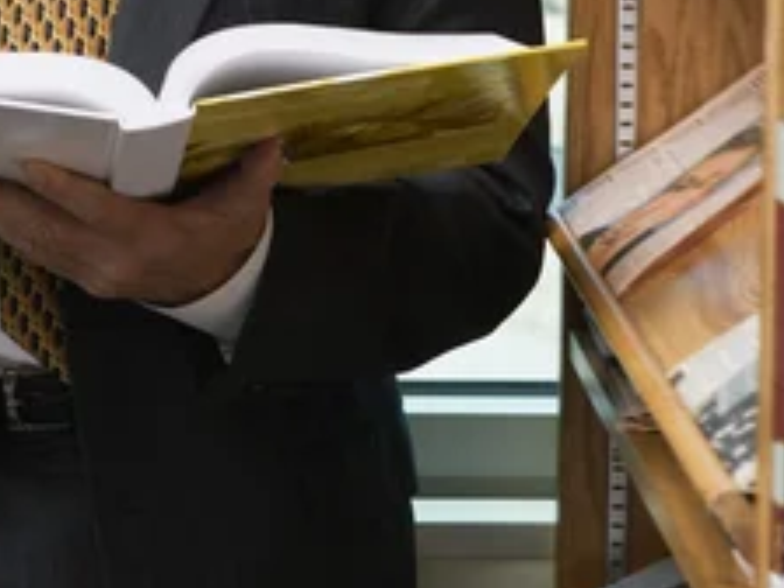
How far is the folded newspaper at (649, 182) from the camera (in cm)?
190.0
